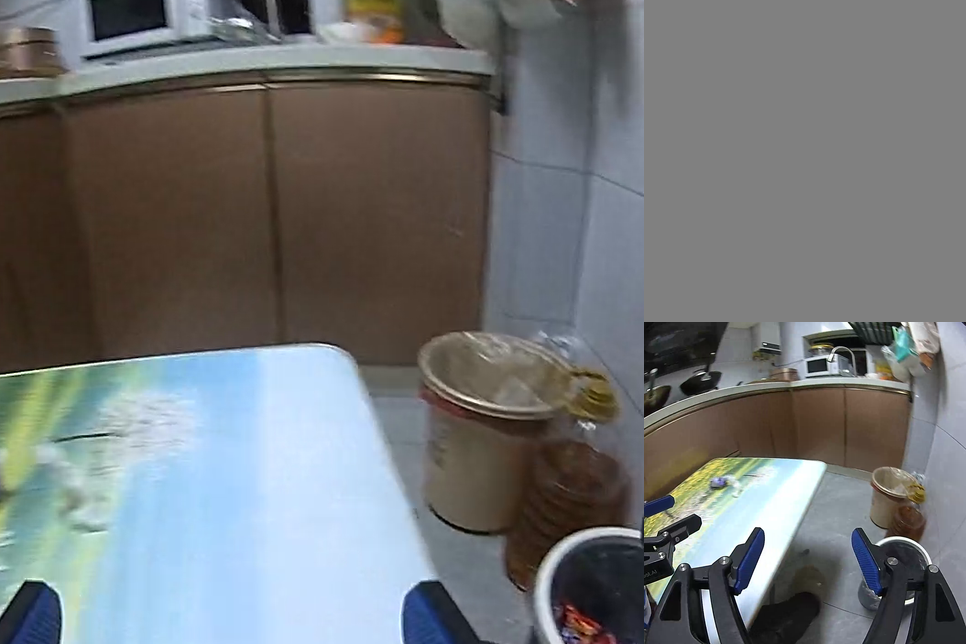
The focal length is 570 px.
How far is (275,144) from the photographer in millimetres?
1124

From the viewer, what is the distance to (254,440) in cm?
40.8

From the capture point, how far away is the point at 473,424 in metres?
0.831

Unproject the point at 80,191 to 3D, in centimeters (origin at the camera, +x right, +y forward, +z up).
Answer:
(-52.5, 116.9, 31.5)

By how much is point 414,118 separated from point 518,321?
448 mm

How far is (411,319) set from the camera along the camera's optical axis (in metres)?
1.265

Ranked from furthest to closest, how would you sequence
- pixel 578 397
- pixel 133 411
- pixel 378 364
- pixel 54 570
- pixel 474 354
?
pixel 378 364, pixel 474 354, pixel 578 397, pixel 133 411, pixel 54 570

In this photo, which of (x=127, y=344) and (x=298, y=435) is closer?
(x=298, y=435)

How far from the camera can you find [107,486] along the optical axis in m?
0.356

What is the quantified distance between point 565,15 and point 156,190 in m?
0.899

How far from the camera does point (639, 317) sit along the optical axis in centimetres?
77.1

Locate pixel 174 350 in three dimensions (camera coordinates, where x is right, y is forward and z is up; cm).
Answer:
(-35.2, 131.8, -6.4)

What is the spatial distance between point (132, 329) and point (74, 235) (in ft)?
0.892

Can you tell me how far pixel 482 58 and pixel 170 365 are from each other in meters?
0.898

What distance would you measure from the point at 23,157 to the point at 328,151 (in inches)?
23.74

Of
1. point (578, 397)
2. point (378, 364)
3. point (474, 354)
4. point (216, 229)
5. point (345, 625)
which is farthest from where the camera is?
point (378, 364)

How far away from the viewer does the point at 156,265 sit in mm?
1234

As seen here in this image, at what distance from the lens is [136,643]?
0.786 ft

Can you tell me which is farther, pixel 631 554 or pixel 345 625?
pixel 631 554

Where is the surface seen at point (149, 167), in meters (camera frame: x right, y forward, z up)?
(-0.356, 1.149, 0.344)

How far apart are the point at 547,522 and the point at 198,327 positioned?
87.3cm

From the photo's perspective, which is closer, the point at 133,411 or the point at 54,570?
the point at 54,570

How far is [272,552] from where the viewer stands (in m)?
0.304
